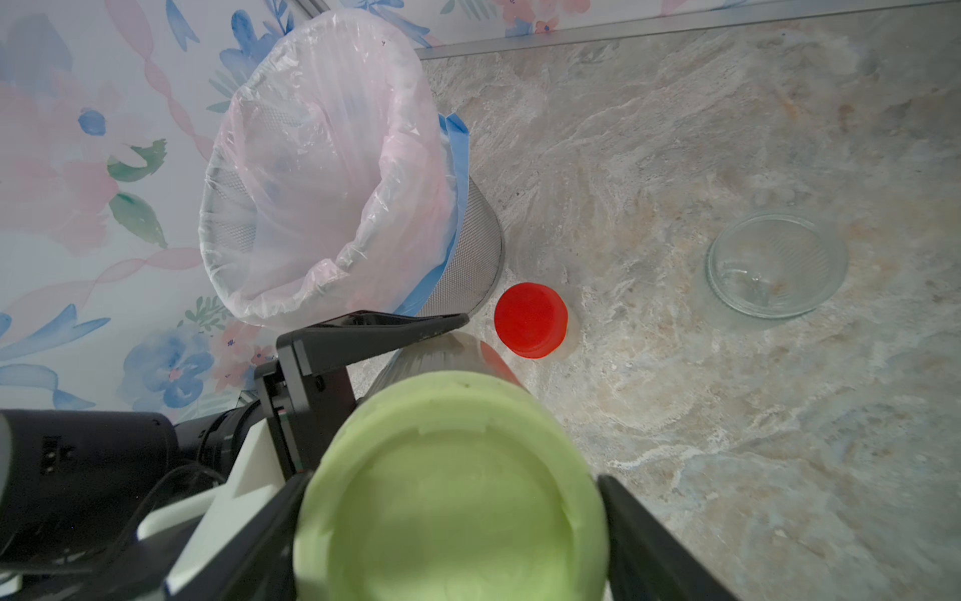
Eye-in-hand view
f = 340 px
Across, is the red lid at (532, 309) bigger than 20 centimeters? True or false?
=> false
